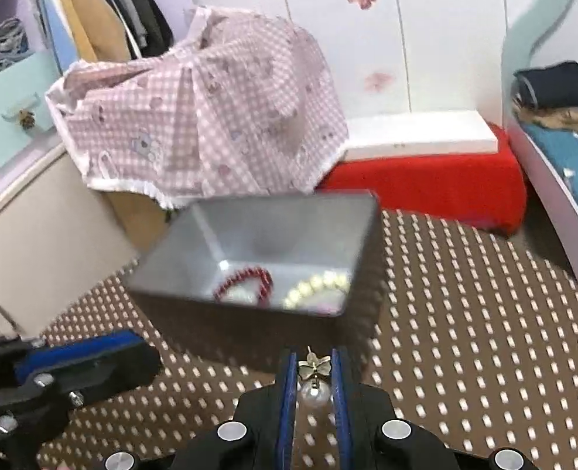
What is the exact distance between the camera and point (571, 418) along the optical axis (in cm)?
12.9

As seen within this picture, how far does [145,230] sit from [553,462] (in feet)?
3.455

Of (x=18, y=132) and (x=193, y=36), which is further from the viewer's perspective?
(x=193, y=36)

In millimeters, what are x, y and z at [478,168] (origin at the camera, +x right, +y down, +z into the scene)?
(602, -228, 1040)

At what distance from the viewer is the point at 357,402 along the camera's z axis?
85 mm

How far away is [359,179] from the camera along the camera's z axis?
3.830ft

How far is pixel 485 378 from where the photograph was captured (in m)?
0.167

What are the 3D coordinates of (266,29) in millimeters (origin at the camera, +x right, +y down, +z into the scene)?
(-75, -631, 983)

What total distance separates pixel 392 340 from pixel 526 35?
4.506 feet

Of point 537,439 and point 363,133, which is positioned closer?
point 537,439

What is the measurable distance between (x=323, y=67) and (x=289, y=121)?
0.368 meters

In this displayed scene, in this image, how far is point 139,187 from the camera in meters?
0.838

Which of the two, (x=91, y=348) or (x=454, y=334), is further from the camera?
(x=454, y=334)

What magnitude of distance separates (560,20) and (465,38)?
413 mm

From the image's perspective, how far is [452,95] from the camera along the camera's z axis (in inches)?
49.00

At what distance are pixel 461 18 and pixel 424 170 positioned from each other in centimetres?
62.5

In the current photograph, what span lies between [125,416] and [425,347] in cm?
20.4

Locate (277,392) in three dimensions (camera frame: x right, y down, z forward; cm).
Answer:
(-0.3, 4.2, 9.1)

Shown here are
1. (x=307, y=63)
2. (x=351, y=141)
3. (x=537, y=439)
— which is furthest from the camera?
(x=351, y=141)

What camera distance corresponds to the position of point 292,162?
1.031 m

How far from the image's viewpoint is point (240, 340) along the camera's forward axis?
7.65 inches

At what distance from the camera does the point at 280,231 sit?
10.22 inches

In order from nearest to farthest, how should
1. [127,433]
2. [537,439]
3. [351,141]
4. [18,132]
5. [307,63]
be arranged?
[537,439], [127,433], [18,132], [307,63], [351,141]
